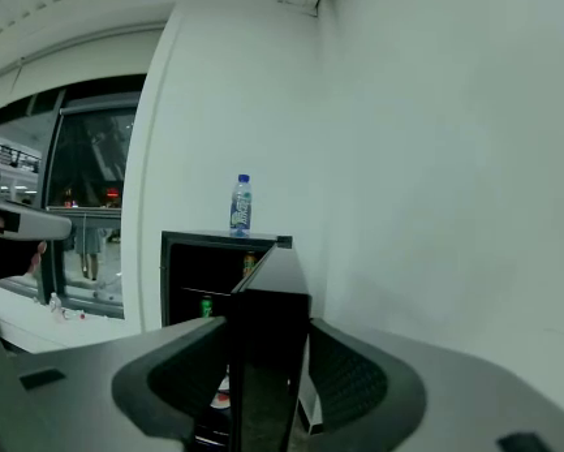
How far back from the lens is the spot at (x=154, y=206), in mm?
In this image, the depth of the spot at (x=154, y=206) is roughly 822 millimetres.

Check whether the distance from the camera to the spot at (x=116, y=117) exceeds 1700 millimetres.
No.

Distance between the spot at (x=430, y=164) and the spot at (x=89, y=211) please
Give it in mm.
distance from the spot at (x=430, y=164) to the spot at (x=89, y=211) is roughly 1663 millimetres

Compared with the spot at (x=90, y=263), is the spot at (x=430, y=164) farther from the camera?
No.

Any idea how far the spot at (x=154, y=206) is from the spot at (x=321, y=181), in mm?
A string stretched from the spot at (x=154, y=206) to the spot at (x=321, y=181) would measure 832 millimetres.

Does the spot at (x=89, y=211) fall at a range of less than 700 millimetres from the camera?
No.

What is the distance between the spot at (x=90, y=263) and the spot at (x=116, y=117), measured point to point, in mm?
The Euclidean distance from the spot at (x=90, y=263) to the spot at (x=116, y=117) measures 1107 millimetres.

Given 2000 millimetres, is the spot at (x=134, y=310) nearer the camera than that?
Yes.

